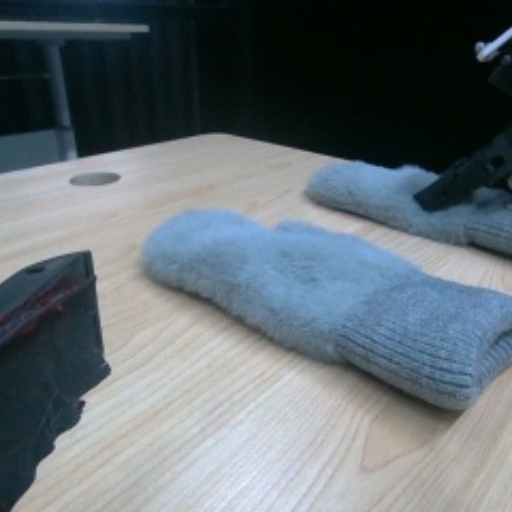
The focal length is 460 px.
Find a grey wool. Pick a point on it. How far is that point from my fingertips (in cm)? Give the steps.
Where the fingertips would meet: pixel (319, 287), depth ≈ 11.4 cm
Grey wool: pixel (338, 299), depth ≈ 23.0 cm
Ahead = object depth − fingertip depth = 23.0 − 11.4 = 11.6 cm
Right of the fingertips ≈ 1.9 cm
Down from the fingertips ≈ 1.4 cm
Straight-line distance = √(ahead² + right² + down²) = √(11.6² + 1.9² + 1.4²) = 11.8 cm
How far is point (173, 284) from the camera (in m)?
0.28
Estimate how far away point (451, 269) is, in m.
0.31
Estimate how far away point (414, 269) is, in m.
0.26
